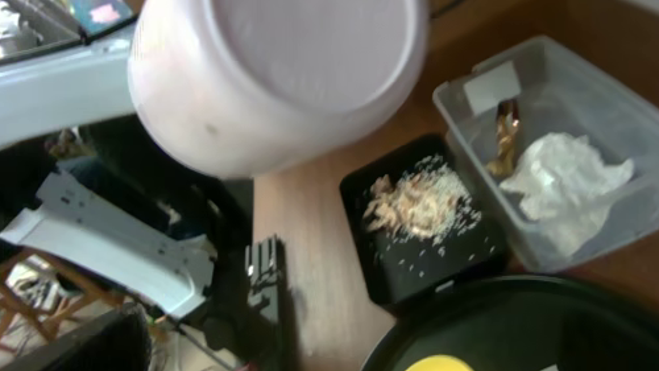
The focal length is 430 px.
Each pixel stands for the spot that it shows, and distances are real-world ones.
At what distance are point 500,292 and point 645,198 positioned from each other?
18.2cm

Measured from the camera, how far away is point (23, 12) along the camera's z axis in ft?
4.789

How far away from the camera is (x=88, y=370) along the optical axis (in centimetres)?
7.8

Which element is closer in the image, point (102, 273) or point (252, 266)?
point (102, 273)

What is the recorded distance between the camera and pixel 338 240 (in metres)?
0.698

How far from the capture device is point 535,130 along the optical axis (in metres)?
0.630

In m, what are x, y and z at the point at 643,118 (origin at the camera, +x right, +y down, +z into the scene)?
(0.349, -0.074, 0.451)

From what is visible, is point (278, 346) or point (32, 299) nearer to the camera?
point (278, 346)

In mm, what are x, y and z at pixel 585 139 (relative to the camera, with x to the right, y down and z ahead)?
(351, -63, 563)

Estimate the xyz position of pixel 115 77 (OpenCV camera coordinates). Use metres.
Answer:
(-0.153, -0.078, 0.311)

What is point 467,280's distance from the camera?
518 mm

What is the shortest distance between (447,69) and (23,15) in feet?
4.745

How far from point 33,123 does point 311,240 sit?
1.527 ft

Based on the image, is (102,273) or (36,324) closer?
(102,273)

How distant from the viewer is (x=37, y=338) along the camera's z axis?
87.87 inches

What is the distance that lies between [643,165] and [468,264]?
0.800 ft

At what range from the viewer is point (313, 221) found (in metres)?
0.762

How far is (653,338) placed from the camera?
1.274 ft

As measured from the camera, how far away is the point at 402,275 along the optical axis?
1.915 feet

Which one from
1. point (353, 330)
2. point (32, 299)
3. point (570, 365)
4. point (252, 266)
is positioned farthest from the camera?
point (32, 299)

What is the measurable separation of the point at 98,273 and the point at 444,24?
2.678 feet

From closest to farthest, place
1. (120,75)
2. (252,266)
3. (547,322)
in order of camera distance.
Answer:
(120,75), (547,322), (252,266)

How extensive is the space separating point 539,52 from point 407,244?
35.1 cm
